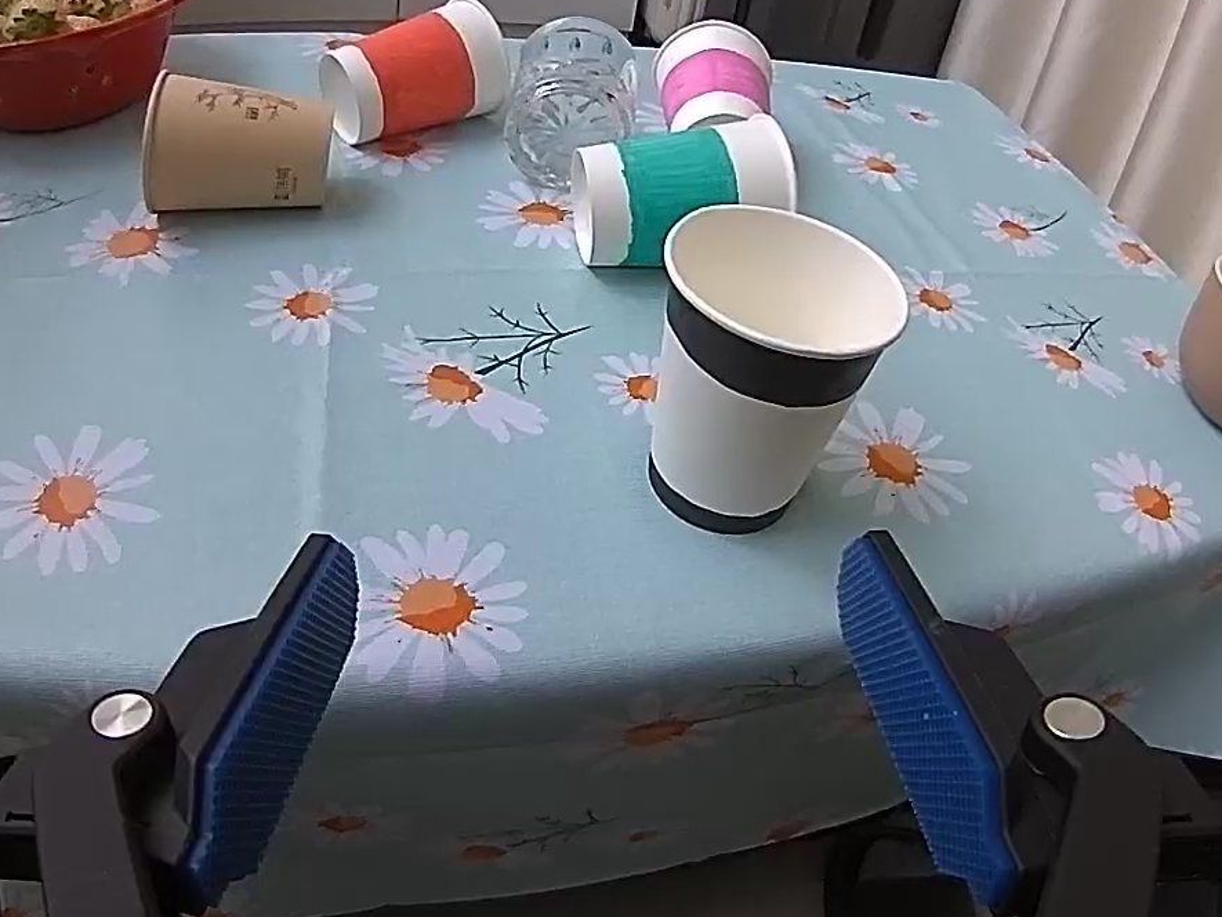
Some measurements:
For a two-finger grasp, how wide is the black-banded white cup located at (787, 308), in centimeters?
6.3 centimeters
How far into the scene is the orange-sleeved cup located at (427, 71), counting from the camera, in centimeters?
44.2 centimeters
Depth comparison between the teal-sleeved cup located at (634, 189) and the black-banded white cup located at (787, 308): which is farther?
the teal-sleeved cup
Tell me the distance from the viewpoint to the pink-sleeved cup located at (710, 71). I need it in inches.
18.2 inches
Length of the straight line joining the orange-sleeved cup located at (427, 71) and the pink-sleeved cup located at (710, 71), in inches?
6.2 inches
